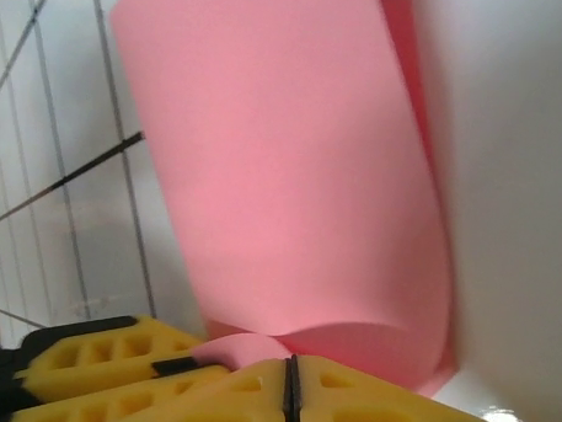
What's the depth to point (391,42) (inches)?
3.7 inches
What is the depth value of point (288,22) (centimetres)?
11.3 centimetres
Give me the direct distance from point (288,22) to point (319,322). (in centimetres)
7.4 centimetres
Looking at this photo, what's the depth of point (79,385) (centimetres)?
15.0 centimetres
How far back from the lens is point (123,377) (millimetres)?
152 millimetres
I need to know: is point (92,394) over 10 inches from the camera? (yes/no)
No
